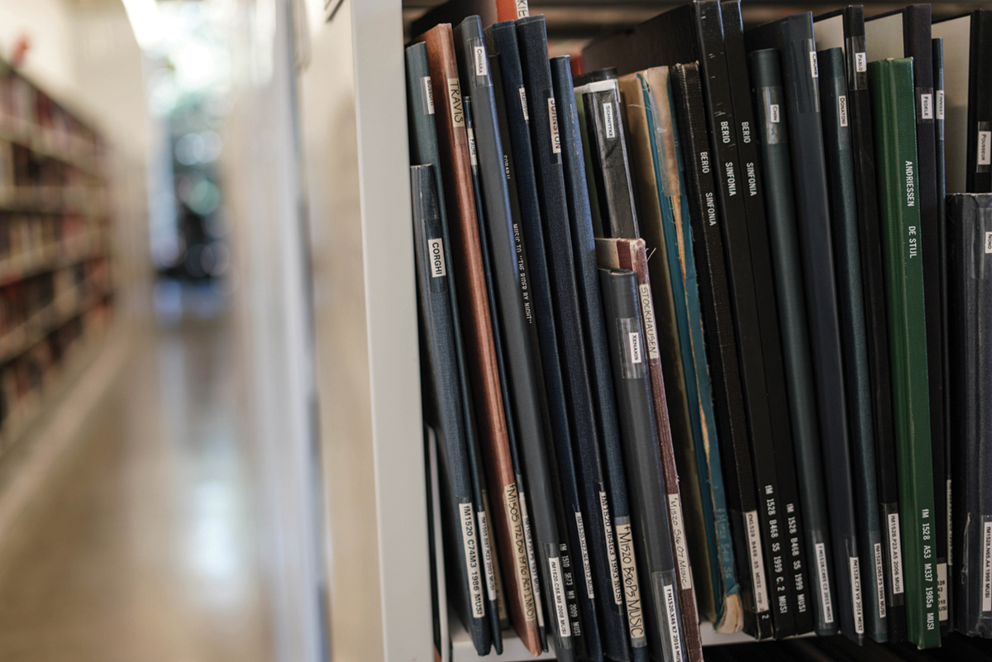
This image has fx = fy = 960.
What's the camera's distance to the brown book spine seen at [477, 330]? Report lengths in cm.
61.5 cm or so.
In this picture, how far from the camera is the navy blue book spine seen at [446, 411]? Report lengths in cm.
Roughly 60.9 cm from the viewpoint.
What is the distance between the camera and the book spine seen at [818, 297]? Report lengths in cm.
Around 62.5 cm.
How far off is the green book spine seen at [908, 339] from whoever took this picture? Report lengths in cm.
62.6 cm or so.
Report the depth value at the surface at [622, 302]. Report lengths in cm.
Around 59.4 cm.
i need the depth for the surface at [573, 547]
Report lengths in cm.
62.1 cm, roughly.
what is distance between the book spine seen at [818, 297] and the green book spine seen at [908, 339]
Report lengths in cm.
~6.5 cm
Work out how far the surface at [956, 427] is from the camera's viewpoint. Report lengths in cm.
Close to 64.5 cm.
